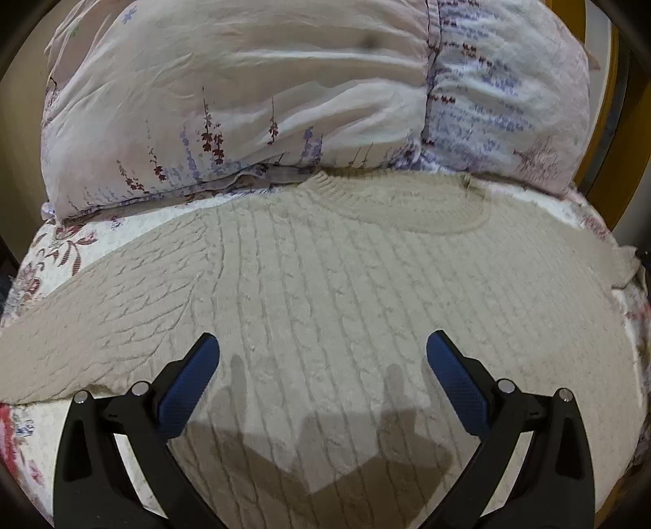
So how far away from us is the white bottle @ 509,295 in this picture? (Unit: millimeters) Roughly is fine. Not in the image
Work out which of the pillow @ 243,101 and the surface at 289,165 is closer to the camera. The pillow @ 243,101
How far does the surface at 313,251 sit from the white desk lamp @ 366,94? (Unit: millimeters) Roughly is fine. No white desk lamp in view
